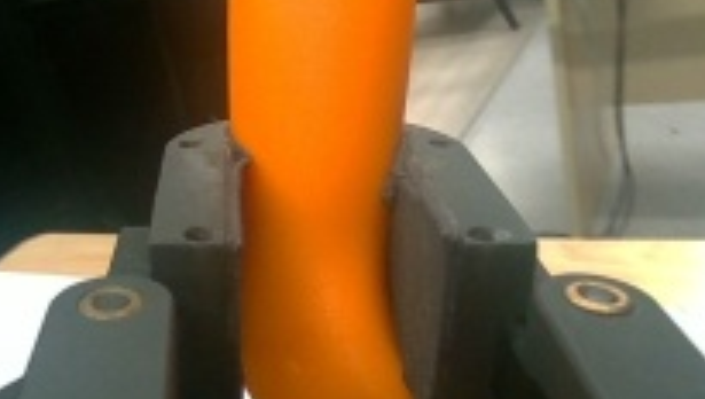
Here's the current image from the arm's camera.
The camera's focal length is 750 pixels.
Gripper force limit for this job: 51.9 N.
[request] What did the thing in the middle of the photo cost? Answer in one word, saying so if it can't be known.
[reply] Unknown
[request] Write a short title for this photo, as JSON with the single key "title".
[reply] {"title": "Smooth orange object between two dark gripper jaws"}
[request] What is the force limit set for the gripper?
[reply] 51.9 N
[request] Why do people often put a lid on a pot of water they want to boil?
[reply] A lid keeps heat in, so the water boils sooner.
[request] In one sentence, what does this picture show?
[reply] A smooth, curved orange object sits between the two dark grey jaws of a gripper, with a wood-coloured surface and a floor behind.
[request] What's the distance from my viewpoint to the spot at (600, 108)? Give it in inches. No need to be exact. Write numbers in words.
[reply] sixty-two inches
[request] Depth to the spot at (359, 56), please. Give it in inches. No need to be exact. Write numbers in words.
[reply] four inches
